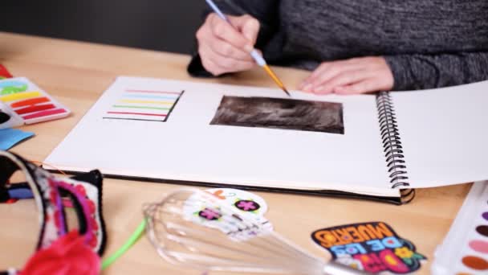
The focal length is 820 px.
**How much distance separates the camera from the spiral wire binding at (392, 146) (inches)?**
33.9

**How far is it from the white sketchbook page at (229, 142) over to pixel (323, 3) (inches)?**
15.2

**Camera distance of the white sketchbook page at (229, 142) (inches)?**
34.3

**ok so pixel (324, 191) and pixel (323, 3), which one is further away from the camera in this shot**
pixel (323, 3)

